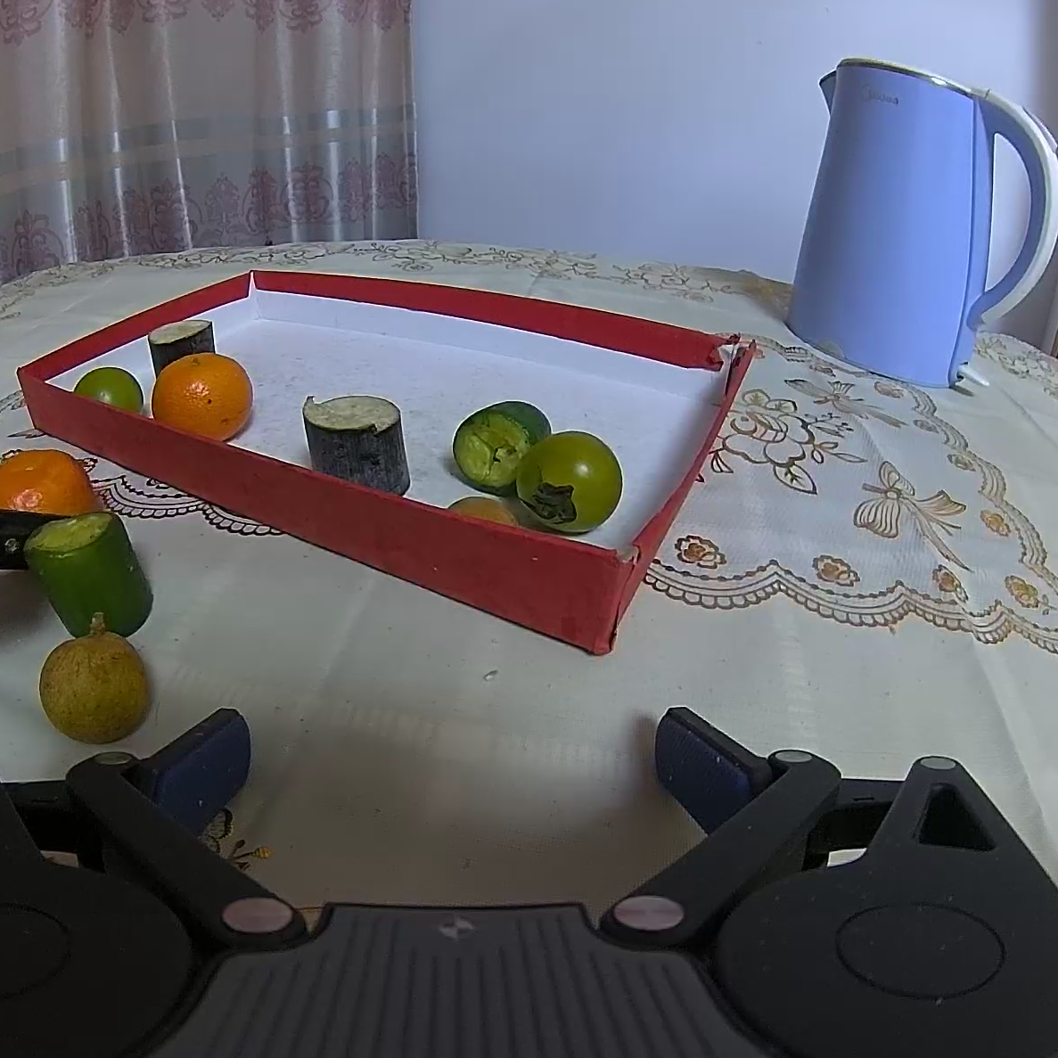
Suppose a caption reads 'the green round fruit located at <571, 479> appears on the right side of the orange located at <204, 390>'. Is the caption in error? No.
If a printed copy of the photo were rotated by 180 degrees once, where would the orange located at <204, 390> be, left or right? Right.
